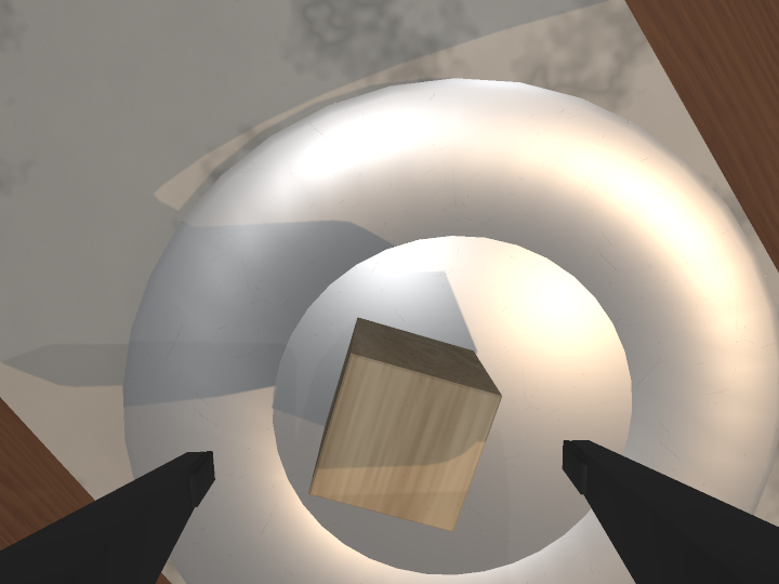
Along the tool's pointing axis, how far past the tip is the surface at (419, 43) in centimetres?
5.3 centimeters.

Tell me how far the end effector's fingertips are from the cube at (405, 426). I need it in centimetres.
1.1 centimeters.

Would the tool's pointing direction hit within 4 centimeters of the plate at (478, 263)?
No.

How far is the surface at (738, 386) from my fingertips in centimetres?
14.1 centimeters.

Gripper-frame vertical error to the surface at (419, 43) in centimetres?
13.1 centimeters up.

find the forward offset of the plate at (478, 263) from the fingertips along the tool axis
I need it in centimetres.
5.1 centimeters.

In order to align with the surface at (419, 43), should the arm translate left or right?
Right.

Which way should the end effector shift to line up with the surface at (137, 423), left or right?
Left.

